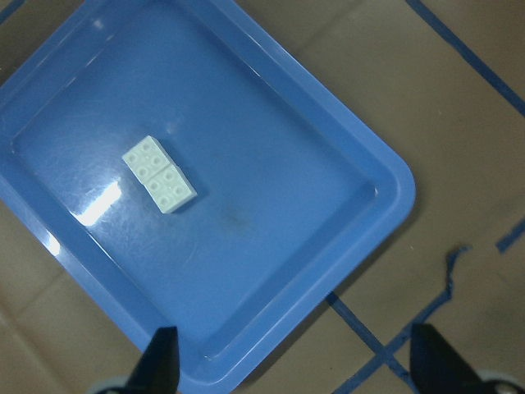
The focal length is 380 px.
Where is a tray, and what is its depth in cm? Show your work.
Position in the image: (301, 189)
Endpoints: (54, 34), (318, 302)
Size in the image = sqrt((318 - 54)**2 + (302 - 34)**2) = 376 px
True size ~ 32.9 cm
Distance from the camera = focal length * true size / size in the image = 380 * 32.9 / 376 = 33.2 cm
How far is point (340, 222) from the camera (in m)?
0.338
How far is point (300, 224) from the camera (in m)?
0.342
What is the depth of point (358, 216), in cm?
33.5
